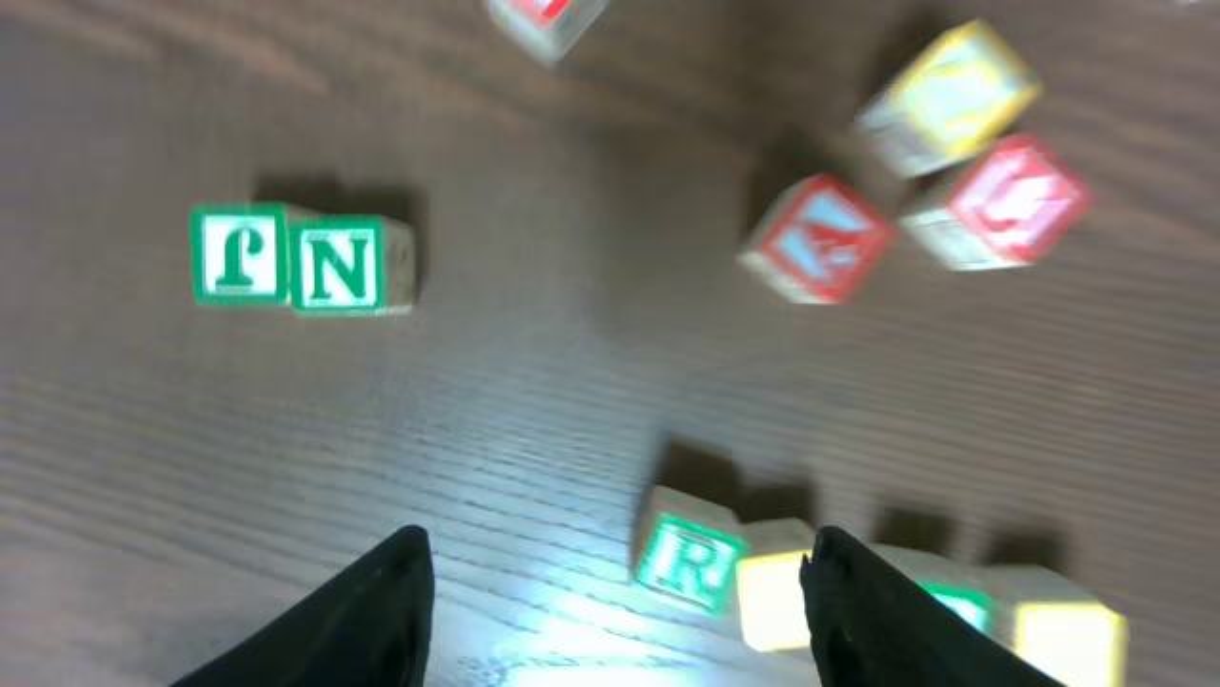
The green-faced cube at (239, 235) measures 0.03 metres across.
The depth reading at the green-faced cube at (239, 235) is 0.19 metres.
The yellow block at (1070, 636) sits 0.20 metres from the camera.
